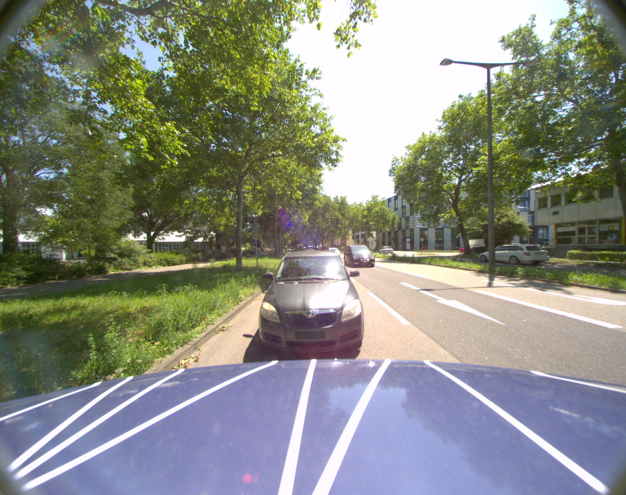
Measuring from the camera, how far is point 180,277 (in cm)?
1179

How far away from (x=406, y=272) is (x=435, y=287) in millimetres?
4788

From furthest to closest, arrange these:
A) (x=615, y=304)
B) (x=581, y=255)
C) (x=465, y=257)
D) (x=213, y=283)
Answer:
(x=465, y=257), (x=581, y=255), (x=213, y=283), (x=615, y=304)

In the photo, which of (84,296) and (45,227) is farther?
(45,227)

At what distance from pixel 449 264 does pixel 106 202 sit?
21721 millimetres

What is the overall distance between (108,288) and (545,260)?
2325cm

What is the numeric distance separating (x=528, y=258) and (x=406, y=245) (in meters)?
44.9

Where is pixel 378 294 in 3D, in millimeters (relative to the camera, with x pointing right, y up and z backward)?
(2227, -1549, -7649)

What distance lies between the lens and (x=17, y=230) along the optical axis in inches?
471

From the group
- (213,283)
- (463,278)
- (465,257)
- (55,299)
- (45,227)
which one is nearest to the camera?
(55,299)

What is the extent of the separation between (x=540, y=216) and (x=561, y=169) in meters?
15.7

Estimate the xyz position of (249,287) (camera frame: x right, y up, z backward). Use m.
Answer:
(-2.26, -1.32, -7.70)

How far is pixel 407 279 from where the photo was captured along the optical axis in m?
10.8

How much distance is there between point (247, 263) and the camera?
65.8ft

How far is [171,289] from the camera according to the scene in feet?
25.6

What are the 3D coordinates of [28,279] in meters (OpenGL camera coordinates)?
(-12.08, -1.24, -9.29)

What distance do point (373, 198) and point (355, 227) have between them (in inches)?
396

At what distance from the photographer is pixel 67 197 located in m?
11.9

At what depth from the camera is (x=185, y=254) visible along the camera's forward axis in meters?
21.3

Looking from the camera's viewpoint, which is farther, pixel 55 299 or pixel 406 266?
pixel 406 266

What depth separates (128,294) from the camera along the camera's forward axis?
7318 mm

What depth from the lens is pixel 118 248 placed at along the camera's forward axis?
14.7 metres

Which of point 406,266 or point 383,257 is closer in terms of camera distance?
point 406,266
